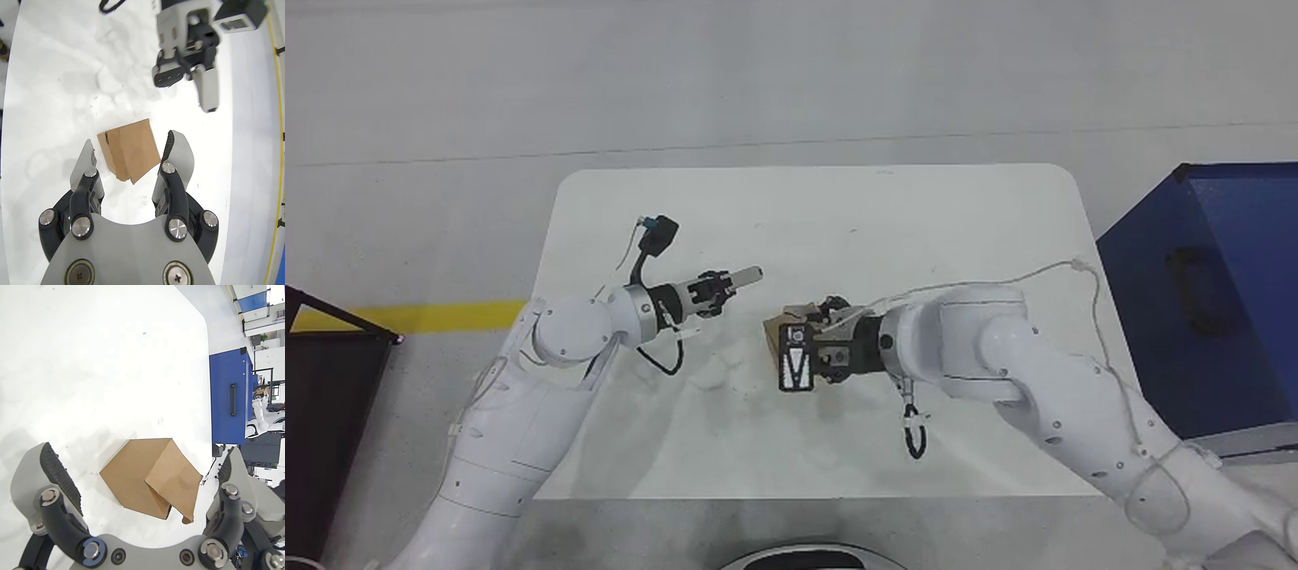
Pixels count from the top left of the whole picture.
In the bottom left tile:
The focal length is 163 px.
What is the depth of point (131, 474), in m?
0.197
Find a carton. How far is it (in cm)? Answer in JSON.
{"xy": [143, 478], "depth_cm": 18.2}
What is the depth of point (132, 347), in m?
0.263
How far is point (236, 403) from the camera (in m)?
0.668
